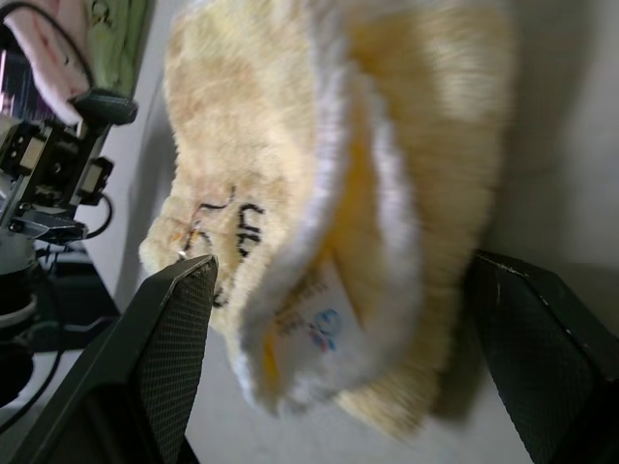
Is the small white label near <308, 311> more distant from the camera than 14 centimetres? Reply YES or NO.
NO

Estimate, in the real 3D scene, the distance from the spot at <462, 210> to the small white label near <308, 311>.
4.2 centimetres

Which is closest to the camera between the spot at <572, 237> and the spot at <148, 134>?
the spot at <572, 237>

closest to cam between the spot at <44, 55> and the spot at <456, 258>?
the spot at <456, 258>

